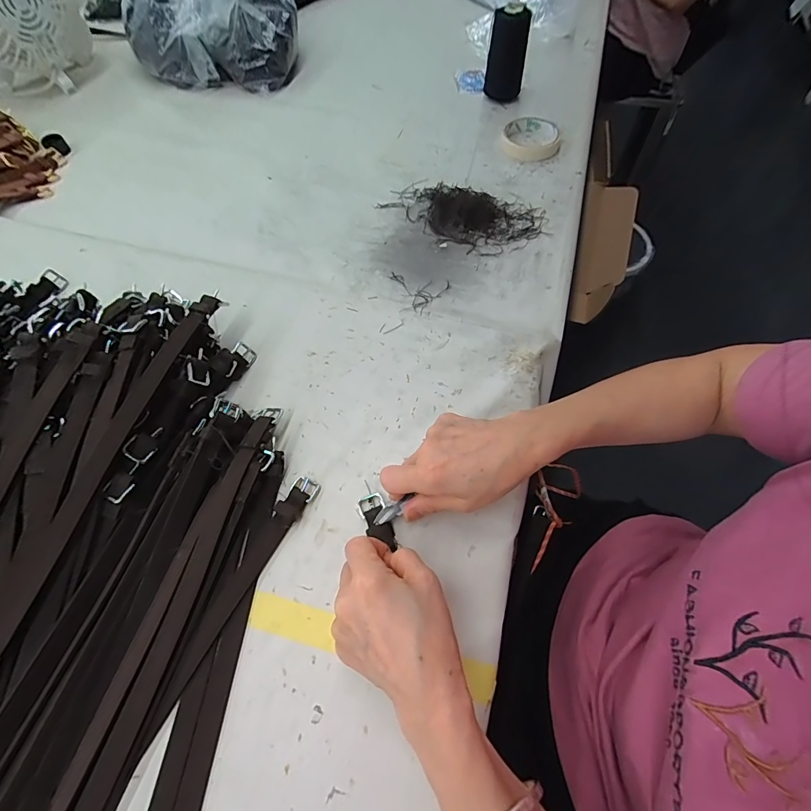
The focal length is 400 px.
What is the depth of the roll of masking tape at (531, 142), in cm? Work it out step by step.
Edge pixels: (502, 139), (560, 139)
Actual size ~ 8.7 cm
Apparent size = 560 - 502 = 58 px
Depth = focal length * actual size / apparent size = 400 * 8.7 / 58 = 60.0 cm
